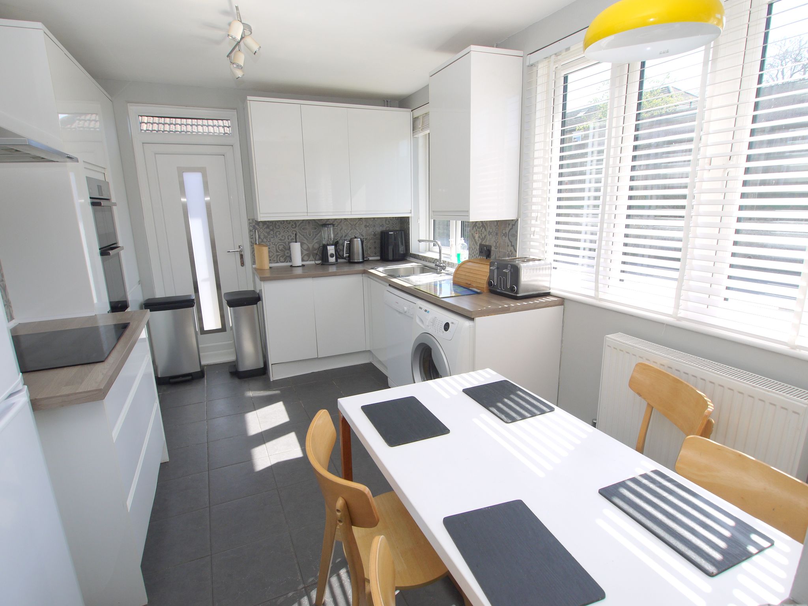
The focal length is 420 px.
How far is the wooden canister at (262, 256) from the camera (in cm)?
390.6
